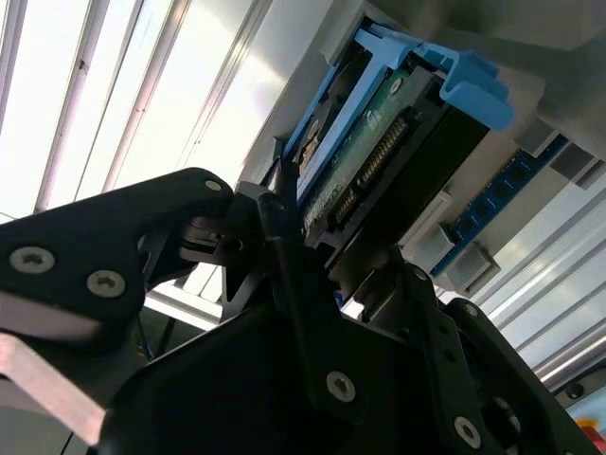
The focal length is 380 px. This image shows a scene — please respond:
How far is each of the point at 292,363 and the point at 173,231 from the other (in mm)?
48

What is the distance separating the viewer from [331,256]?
0.113 m

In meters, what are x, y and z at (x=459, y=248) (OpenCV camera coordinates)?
(0.113, 0.016, 0.266)

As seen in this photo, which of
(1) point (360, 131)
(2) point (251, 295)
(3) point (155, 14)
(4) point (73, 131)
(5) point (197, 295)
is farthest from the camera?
(5) point (197, 295)

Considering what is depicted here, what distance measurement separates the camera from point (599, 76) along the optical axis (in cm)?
10.1

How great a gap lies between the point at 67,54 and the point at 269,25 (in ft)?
0.415

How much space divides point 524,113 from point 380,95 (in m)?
0.168

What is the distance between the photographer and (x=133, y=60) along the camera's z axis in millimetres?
232

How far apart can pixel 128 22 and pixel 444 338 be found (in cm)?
24.1

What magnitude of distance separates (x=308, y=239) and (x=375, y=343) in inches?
1.57

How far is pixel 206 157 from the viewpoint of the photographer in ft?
0.872

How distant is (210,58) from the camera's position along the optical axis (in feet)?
0.759

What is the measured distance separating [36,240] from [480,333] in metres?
0.111

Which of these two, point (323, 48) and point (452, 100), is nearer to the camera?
point (452, 100)

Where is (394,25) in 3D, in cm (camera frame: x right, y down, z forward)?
(4.5, -9.7, 18.0)

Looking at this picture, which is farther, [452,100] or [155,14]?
[155,14]

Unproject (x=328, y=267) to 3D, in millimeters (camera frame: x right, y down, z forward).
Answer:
(8, 13, 114)

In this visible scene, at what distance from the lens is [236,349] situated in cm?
7.1

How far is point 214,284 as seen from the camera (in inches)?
12.89

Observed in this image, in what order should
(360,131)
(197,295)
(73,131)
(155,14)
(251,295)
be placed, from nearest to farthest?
(251,295)
(360,131)
(155,14)
(73,131)
(197,295)

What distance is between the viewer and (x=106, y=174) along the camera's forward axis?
0.895ft

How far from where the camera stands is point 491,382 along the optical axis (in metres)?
0.098

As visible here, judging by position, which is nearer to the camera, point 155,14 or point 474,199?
point 155,14
